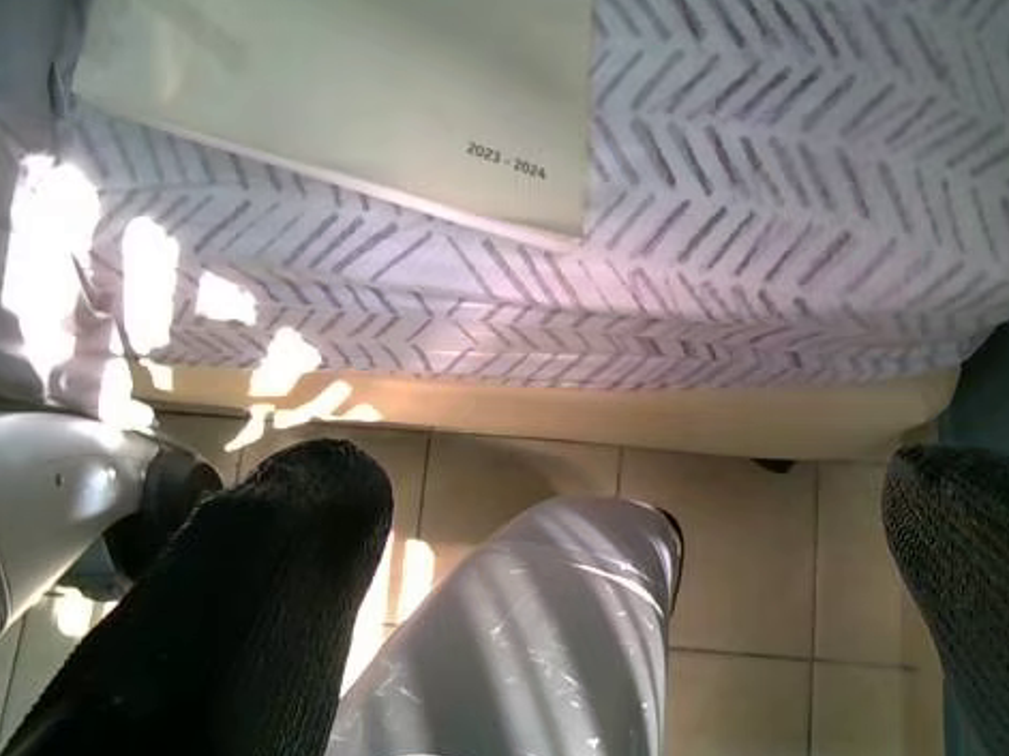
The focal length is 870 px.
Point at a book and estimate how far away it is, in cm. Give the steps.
Pixel: (386, 52)
Endpoints: (80, 61), (588, 79)
Span in the image = √((588 − 80)² + (79 − 61)²) = 508 px
Actual span ≈ 25.6 cm
Depth = focal length × actual span ÷ span in the image = 870 × 25.6 ÷ 508 = 43.8 cm
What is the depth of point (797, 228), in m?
0.41
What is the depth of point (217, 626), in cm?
6.5
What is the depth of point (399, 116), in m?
0.42
